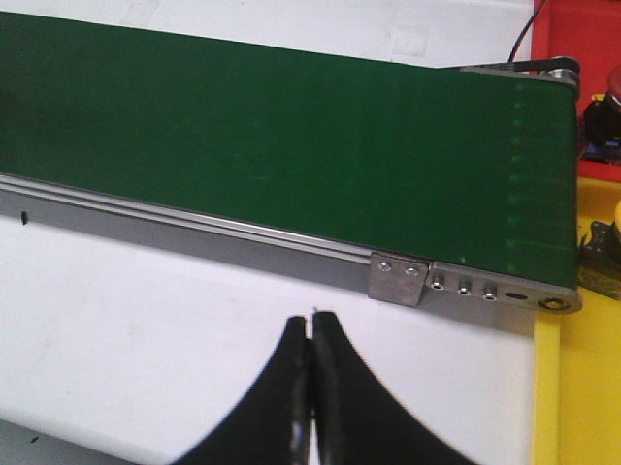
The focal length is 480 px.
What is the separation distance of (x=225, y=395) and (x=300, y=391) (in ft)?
0.821

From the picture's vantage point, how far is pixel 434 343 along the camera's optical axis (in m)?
0.317

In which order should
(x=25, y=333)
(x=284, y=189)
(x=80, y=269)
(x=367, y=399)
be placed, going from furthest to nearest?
(x=80, y=269), (x=25, y=333), (x=284, y=189), (x=367, y=399)

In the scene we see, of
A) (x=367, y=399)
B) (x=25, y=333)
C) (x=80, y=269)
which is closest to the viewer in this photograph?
(x=367, y=399)

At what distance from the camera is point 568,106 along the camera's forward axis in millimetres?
313

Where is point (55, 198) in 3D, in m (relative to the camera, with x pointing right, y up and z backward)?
(-0.171, 0.016, -0.326)

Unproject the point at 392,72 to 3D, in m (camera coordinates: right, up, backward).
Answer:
(0.060, 0.105, -0.337)

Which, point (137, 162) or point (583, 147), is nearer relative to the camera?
point (137, 162)

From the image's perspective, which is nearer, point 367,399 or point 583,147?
point 367,399

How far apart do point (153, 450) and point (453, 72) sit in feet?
1.035

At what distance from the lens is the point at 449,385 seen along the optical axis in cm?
30.3

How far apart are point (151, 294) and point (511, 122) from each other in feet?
0.897

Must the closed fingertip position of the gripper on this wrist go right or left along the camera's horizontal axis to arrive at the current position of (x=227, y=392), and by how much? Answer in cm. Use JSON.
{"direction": "left", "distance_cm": 5.5}

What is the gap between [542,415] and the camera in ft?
0.885

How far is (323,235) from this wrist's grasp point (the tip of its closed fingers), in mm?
165

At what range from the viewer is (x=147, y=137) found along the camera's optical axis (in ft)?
1.070

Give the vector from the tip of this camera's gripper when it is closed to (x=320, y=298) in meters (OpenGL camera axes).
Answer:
(0.006, -0.023, -0.221)

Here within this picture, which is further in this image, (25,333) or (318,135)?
(25,333)

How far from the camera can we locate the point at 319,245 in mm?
282

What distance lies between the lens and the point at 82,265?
14.27 inches

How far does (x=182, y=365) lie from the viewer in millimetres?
321

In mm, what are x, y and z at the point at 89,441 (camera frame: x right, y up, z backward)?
(-137, -138, -302)

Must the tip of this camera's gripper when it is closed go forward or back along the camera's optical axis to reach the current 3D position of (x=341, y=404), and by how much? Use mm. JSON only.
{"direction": "back", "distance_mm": 42}

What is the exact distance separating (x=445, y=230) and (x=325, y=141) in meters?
0.096

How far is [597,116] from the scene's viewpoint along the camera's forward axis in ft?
1.121

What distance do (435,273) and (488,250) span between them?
3.2 centimetres

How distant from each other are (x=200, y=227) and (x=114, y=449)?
147 mm
